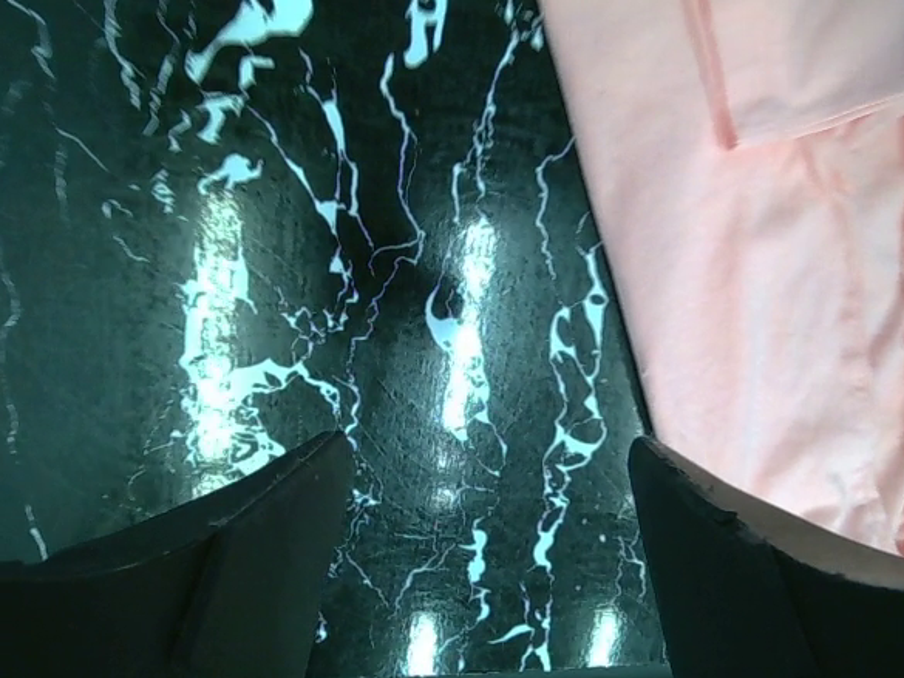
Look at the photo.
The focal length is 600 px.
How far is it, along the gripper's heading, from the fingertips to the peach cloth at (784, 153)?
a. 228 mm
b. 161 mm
b
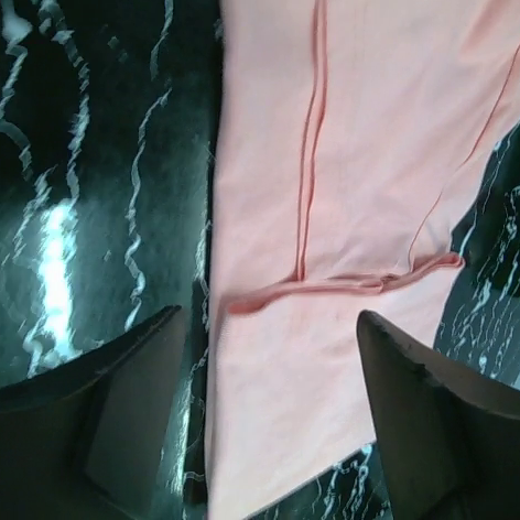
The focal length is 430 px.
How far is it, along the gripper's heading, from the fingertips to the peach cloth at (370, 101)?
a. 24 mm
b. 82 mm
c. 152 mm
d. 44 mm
c
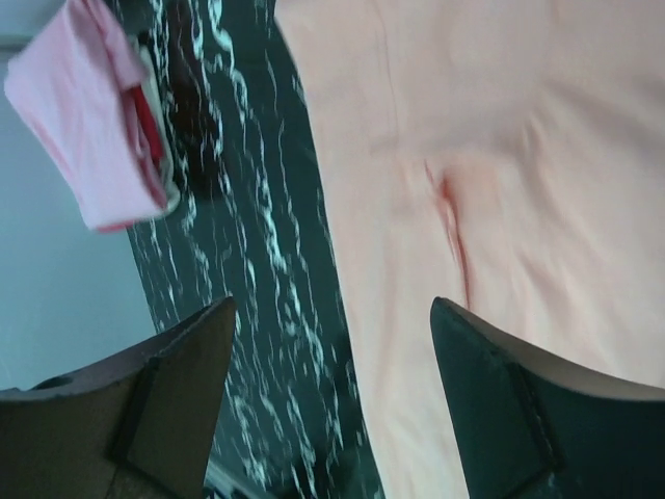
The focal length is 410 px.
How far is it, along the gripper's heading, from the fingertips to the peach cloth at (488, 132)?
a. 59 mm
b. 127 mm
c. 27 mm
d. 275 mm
b
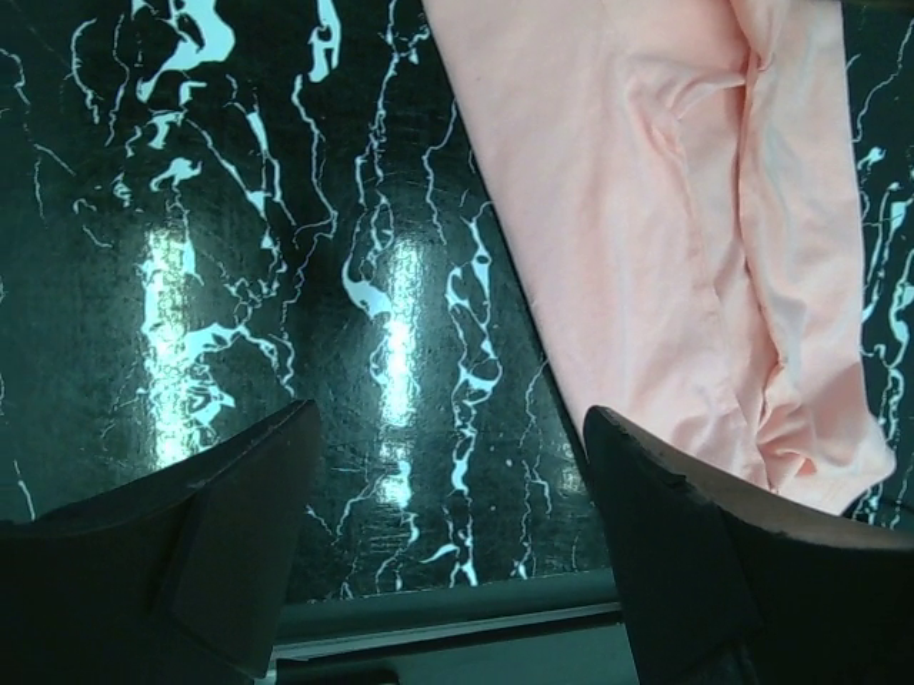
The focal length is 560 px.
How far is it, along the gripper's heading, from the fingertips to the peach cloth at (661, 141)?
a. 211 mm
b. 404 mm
a
